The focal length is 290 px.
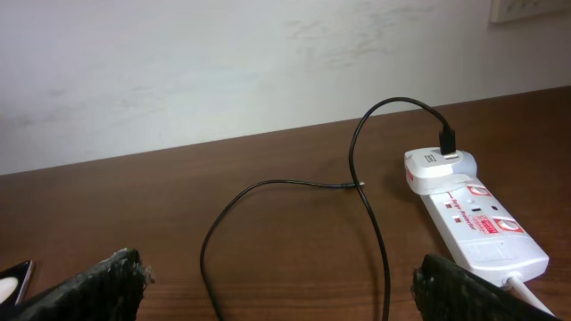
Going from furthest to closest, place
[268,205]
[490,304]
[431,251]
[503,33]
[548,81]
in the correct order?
[548,81]
[503,33]
[268,205]
[431,251]
[490,304]

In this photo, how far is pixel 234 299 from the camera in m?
0.29

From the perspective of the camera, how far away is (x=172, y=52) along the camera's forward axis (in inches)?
22.62

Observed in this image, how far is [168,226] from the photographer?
0.42 m

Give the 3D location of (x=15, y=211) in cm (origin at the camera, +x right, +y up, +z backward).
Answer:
(-52.4, -10.2, -56.3)

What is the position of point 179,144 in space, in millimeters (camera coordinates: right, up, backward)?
(-242, 34, -677)

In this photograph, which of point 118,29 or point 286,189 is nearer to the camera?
point 286,189

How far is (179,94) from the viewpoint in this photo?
61.8 centimetres

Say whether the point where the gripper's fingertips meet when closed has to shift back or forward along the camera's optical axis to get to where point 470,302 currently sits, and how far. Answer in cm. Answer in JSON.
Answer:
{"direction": "back", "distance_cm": 2.5}

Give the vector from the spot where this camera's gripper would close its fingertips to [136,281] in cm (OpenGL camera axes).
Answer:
(-4.6, -0.4, 0.4)

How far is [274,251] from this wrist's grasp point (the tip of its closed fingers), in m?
0.25

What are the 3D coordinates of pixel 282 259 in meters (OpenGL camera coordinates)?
(-0.001, -0.112, -0.324)

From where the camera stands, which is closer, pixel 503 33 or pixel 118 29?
pixel 503 33

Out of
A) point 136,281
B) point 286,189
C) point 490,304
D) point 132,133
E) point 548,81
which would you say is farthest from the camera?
point 132,133

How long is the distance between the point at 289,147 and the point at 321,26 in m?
0.23

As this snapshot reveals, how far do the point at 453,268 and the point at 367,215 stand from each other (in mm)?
289

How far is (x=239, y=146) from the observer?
2.003ft

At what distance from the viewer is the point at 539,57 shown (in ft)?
1.71

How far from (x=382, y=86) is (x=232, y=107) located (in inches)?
12.27

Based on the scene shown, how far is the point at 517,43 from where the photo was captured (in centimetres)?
51.4

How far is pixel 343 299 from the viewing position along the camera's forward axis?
0.880ft

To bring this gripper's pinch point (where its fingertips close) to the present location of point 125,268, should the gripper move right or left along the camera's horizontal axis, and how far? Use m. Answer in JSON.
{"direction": "left", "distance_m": 0.046}

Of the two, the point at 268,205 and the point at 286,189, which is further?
the point at 286,189

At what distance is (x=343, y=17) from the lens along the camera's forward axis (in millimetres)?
522

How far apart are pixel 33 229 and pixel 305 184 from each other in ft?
1.54

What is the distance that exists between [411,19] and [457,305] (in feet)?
1.82

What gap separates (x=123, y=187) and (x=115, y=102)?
8.14 inches
